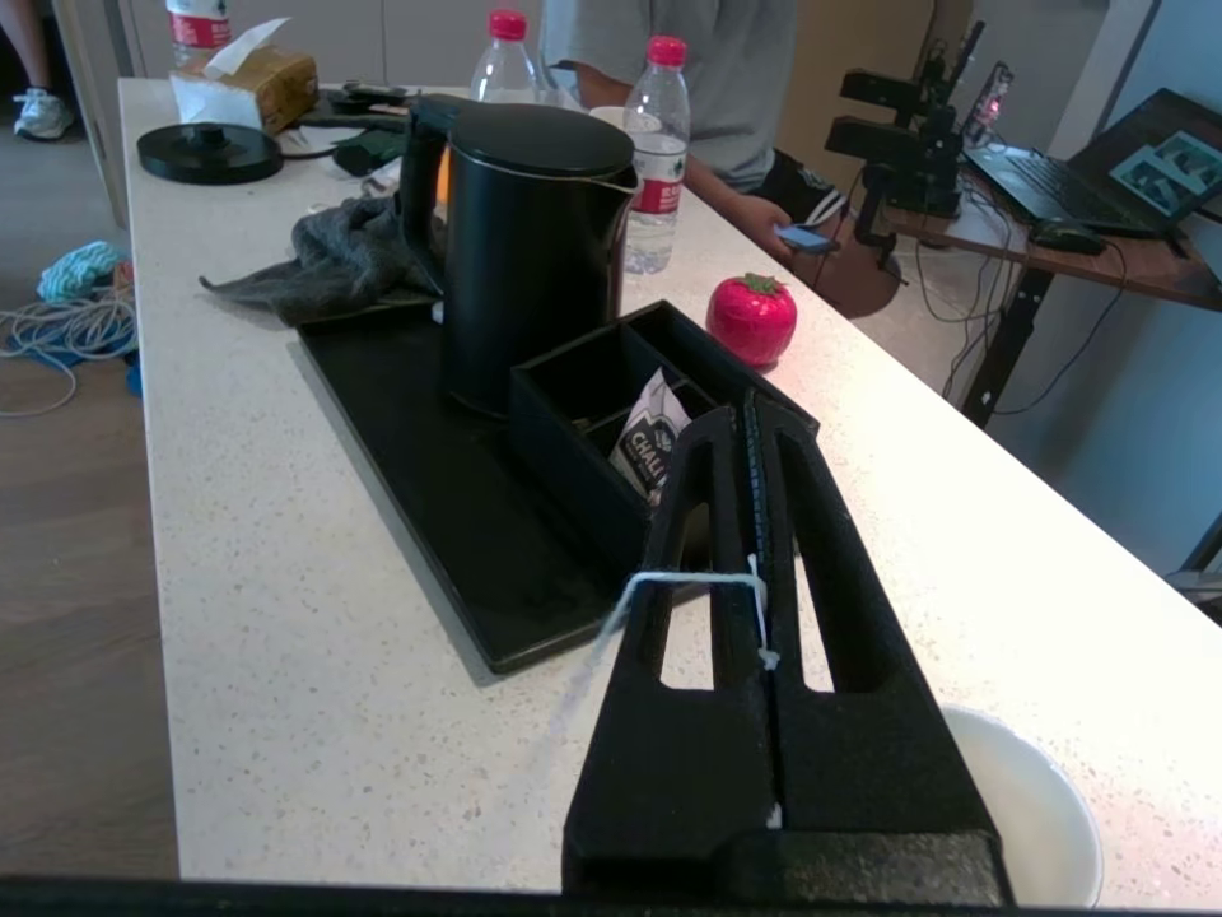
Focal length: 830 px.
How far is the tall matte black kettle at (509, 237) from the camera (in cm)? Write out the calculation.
Actual size ≈ 20.9 cm
Edge pixels: (485, 410), (528, 104)
Apparent size = √((528 − 485)² + (410 − 104)²) = 309 px
Depth = focal length × actual size ÷ apparent size = 830 × 20.9 ÷ 309 = 56.1 cm
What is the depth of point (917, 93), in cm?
154.4
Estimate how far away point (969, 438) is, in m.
0.661
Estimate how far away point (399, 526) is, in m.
0.497
